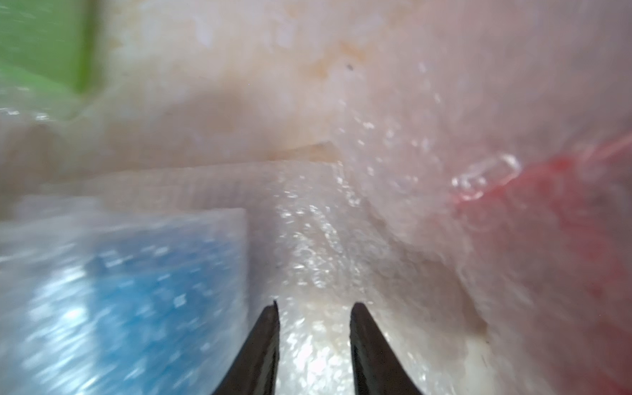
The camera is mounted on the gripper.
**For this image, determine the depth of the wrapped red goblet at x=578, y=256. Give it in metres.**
0.107 metres

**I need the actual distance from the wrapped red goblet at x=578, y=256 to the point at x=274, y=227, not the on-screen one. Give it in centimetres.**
14.6 centimetres

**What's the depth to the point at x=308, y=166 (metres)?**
0.142 metres

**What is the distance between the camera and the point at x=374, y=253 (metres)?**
0.131 metres

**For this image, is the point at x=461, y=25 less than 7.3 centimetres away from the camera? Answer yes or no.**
No

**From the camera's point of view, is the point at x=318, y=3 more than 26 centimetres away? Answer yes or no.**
No

